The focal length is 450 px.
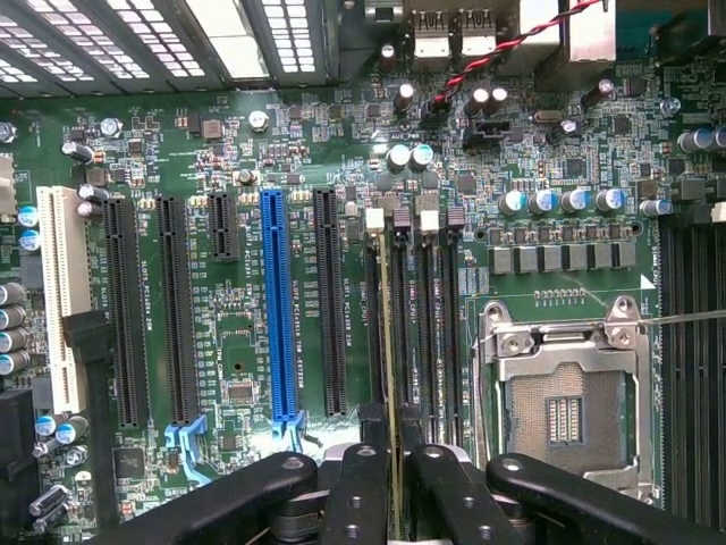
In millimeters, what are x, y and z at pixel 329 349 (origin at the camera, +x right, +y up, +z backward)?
(-13, -29, -183)

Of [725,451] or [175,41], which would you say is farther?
[725,451]

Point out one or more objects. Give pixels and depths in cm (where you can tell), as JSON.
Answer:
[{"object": "empty processor socket", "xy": [564, 410], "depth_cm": 18.9}, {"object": "ram", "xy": [389, 342]}]

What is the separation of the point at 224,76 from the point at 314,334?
4.20 inches

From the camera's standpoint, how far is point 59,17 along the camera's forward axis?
12.4 centimetres

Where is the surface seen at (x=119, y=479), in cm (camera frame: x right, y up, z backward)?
(-10.2, -8.5, -18.6)

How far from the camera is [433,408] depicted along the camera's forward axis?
7.36 inches

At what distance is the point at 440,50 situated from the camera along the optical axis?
0.168m

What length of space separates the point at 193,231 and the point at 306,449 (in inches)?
4.03

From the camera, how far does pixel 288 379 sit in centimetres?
17.9

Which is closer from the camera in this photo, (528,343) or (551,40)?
(551,40)

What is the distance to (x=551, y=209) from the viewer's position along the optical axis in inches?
7.38

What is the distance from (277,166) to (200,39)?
0.055m

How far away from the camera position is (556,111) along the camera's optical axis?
0.603 feet

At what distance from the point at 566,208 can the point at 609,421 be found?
0.093 meters

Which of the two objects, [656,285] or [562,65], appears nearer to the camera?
[562,65]

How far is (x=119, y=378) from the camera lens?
17.8 centimetres

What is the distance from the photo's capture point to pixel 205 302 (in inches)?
7.24
